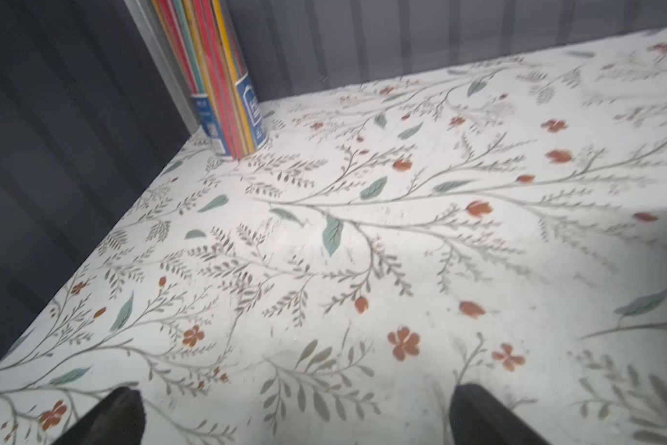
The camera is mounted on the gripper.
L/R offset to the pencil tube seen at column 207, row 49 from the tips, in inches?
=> left 3.1 inches
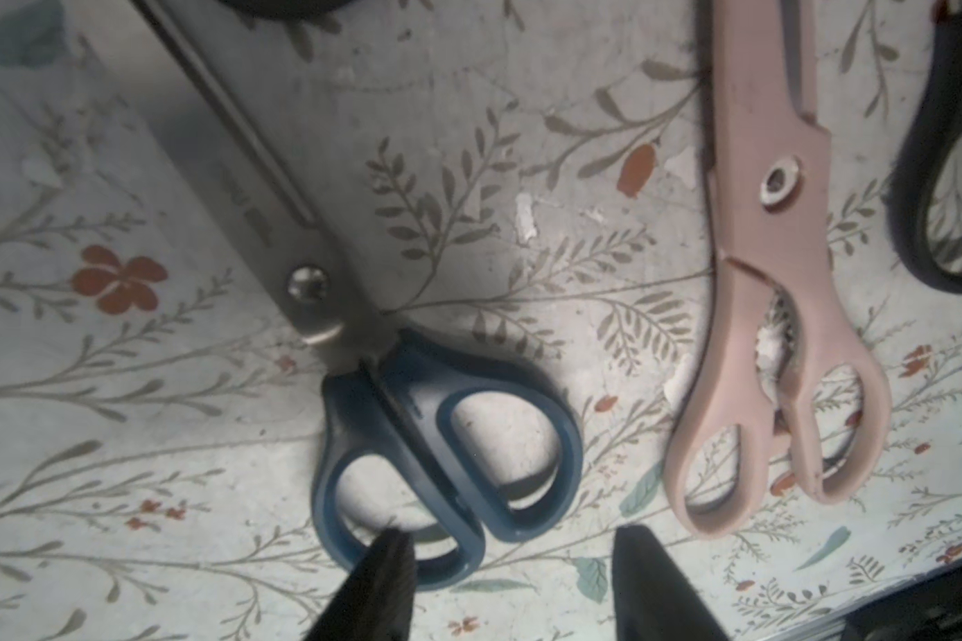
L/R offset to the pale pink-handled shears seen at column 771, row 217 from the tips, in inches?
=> right 2.3 inches
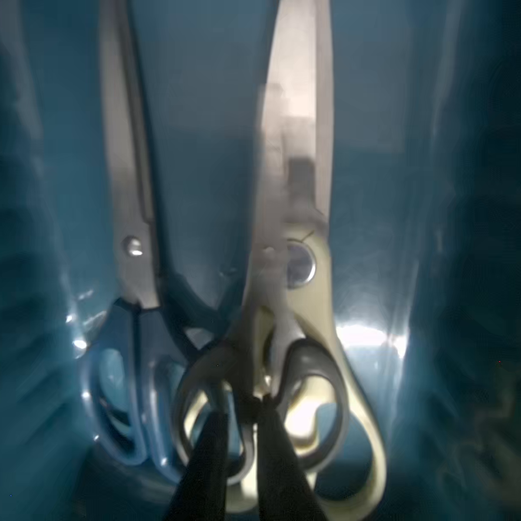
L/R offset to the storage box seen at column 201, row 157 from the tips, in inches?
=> left 0.5 inches
